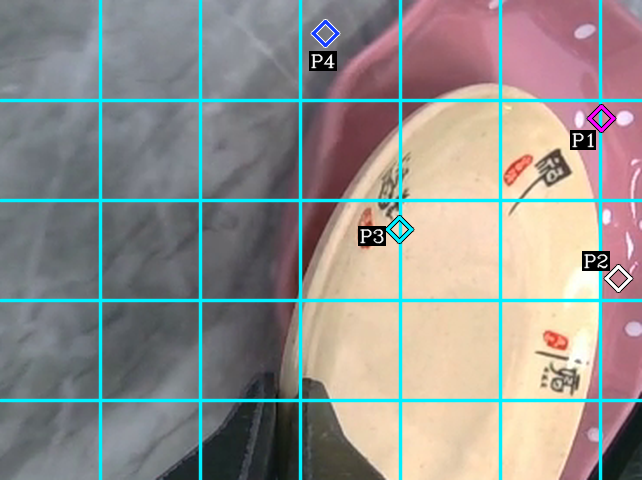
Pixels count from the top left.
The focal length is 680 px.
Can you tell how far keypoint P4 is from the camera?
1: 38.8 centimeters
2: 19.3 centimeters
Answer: 2
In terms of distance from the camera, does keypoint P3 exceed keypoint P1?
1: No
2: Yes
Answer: 1
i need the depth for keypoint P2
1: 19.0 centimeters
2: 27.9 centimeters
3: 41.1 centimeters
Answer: 2
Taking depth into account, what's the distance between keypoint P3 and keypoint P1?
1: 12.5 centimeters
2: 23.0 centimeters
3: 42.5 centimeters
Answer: 1
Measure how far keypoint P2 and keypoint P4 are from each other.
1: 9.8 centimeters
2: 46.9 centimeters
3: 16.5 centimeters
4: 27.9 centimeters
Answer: 3
